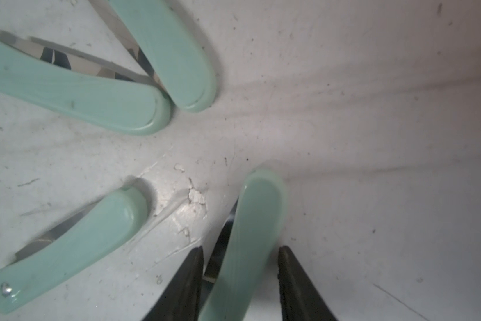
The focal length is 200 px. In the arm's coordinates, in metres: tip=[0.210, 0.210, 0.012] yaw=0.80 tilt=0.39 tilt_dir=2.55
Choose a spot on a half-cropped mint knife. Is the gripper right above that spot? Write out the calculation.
Half-cropped mint knife: at (260, 207)
Going straight down, the gripper lands at: (241, 257)
Offset right in the picture ≈ 0.009 m
Offset up in the picture ≈ 0.025 m
Picture right, in the arm's axes = (cos(yaw), sin(yaw)) = (cos(0.80), sin(0.80)) = (0.697, 0.717)
Picture up, in the arm's axes = (-sin(yaw), cos(yaw)) = (-0.717, 0.697)
Move = offset right * picture right + offset up * picture up = 0.009 * (0.697, 0.717) + 0.025 * (-0.717, 0.697) = (-0.012, 0.024) m
New position = tip + move = (0.210, 0.210) + (-0.012, 0.024) = (0.198, 0.234) m
Distance to move = sqrt((-0.012)^2 + 0.024^2) = 0.027 m
Lined up (within 0.02 m)? 0.027 >= 0.02, so no
